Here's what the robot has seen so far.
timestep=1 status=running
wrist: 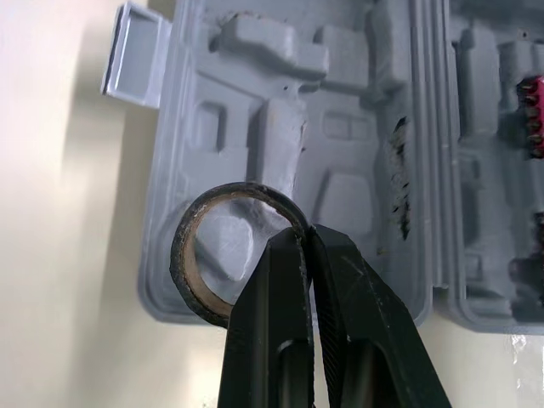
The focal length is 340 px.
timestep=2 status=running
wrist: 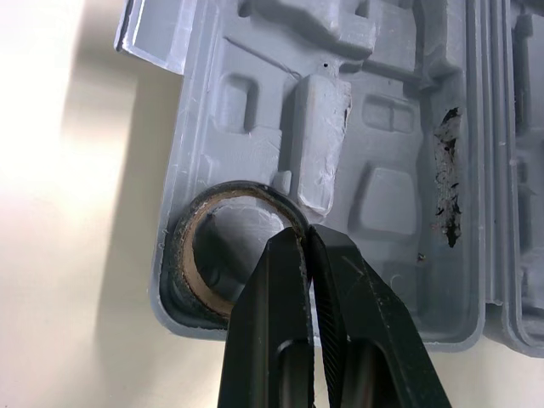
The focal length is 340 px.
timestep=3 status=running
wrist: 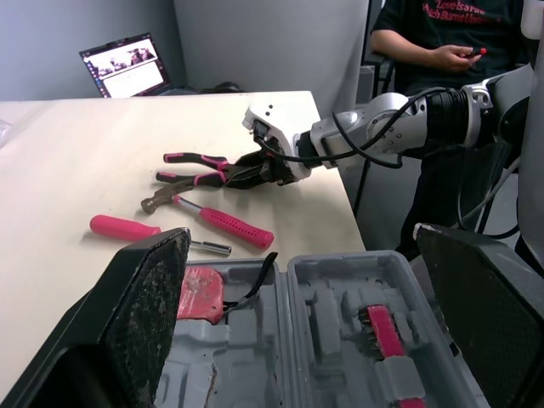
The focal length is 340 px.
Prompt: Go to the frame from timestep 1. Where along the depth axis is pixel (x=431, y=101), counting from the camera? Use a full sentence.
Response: Seen from the camera, pixel (x=431, y=101) lies at a depth of 0.163 metres.

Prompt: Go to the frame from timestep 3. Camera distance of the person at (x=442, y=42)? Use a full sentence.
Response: Relative to the camera, the person at (x=442, y=42) sits at a depth of 1.000 metres.

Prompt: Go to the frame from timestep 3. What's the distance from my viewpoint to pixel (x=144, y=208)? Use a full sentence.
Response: From the look of it, pixel (x=144, y=208) is 0.417 metres from the camera.

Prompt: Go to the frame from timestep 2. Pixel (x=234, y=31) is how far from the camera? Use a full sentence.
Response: The depth of pixel (x=234, y=31) is 0.122 metres.

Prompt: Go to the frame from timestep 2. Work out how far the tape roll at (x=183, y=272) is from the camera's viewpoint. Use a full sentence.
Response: The z-distance from the camera to the tape roll at (x=183, y=272) is 0.098 metres.

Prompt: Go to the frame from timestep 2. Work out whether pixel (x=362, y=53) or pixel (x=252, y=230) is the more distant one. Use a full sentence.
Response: Seen from the camera, of pixel (x=362, y=53) and pixel (x=252, y=230) the further one is pixel (x=362, y=53).

